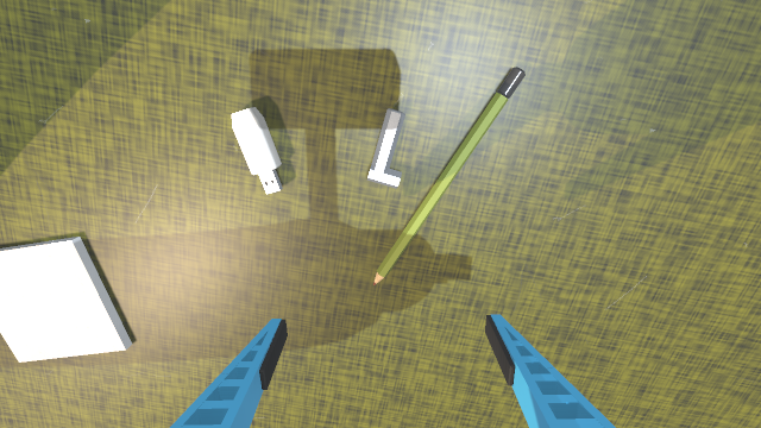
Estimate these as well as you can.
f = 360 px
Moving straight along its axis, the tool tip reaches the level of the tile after 73 millimeters.
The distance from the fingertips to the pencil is 86 millimeters.
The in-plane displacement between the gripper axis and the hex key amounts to 1 millimeter to the right and 61 millimeters up.
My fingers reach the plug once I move 64 millimeters to the left, 63 millimeters up and 59 millimeters forward.
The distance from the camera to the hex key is 183 millimeters.
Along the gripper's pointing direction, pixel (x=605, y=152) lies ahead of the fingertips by 62 millimeters.
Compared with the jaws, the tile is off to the left.
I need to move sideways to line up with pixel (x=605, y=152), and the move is 114 millimeters to the right.
